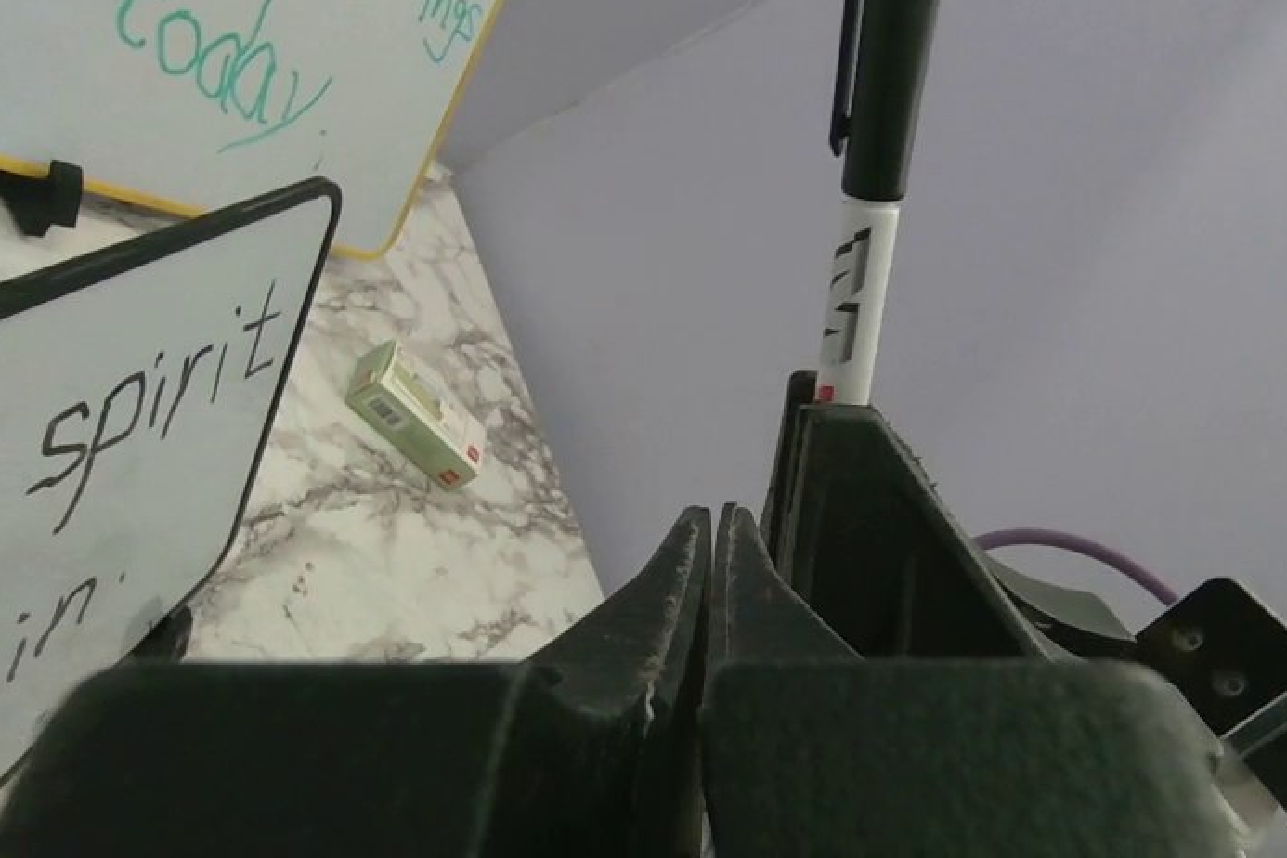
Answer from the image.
Sorting the image centre and the small carton @ (402, 398) by x ascending, which comes first, the centre or the object? -> the object
If you swept your gaze across the photo from one side edge to the other, which edge, right or left, should you start from to reach the whiteboard @ (208, 82) as early as possible? -> left
